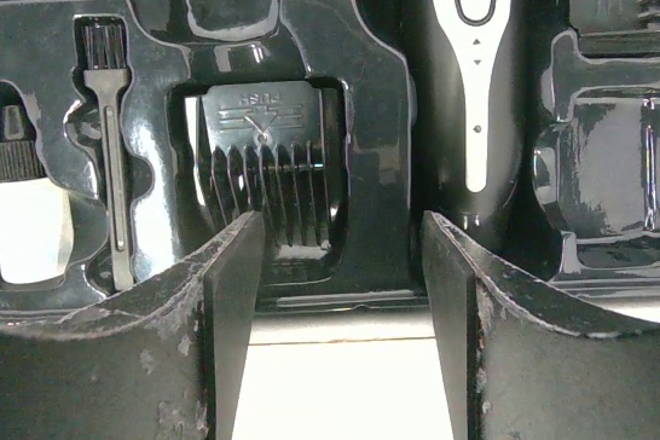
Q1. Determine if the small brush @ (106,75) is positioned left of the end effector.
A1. yes

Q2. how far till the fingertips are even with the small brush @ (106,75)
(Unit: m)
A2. around 0.023 metres

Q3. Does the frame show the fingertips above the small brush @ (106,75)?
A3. no

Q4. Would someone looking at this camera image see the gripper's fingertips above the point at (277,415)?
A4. yes

